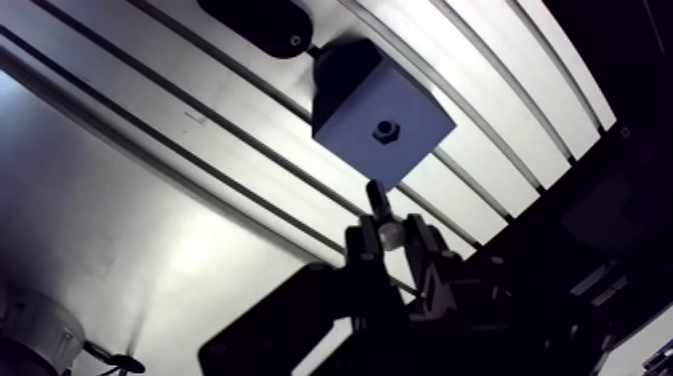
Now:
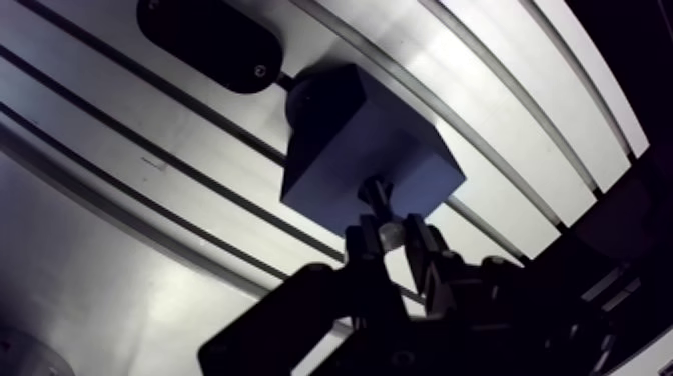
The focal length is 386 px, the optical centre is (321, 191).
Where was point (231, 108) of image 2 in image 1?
[267, 70]
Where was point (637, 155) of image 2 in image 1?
[606, 128]
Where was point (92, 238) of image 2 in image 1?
[127, 186]
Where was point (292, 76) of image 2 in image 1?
[319, 47]
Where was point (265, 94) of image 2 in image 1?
[297, 60]
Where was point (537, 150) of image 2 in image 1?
[516, 118]
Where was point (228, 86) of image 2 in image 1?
[268, 51]
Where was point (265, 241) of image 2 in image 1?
[286, 189]
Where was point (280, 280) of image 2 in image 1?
[295, 228]
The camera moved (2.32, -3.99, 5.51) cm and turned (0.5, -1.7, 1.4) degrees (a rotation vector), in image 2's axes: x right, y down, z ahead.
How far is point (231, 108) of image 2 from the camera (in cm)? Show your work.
Same point in image 1: (267, 70)
Lens distortion: too large to triangulate
Estimated depth ≈ 25.3 cm
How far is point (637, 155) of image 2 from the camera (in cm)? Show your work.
Same point in image 1: (606, 128)
Lens distortion: too large to triangulate
Estimated depth ≈ 27.2 cm
